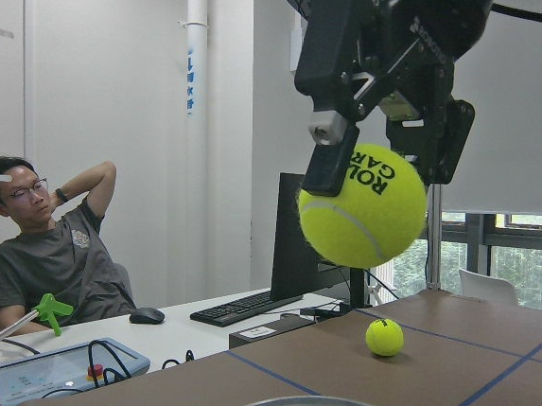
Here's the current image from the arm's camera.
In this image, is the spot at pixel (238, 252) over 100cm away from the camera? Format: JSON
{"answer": true}
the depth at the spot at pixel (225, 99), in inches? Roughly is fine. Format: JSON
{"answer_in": 103}
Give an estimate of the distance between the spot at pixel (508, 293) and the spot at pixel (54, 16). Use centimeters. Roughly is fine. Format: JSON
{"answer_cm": 263}
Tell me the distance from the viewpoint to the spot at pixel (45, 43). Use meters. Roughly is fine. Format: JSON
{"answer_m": 2.37}
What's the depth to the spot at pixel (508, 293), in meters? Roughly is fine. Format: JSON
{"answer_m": 1.84}
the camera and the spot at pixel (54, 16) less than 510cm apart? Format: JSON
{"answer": true}
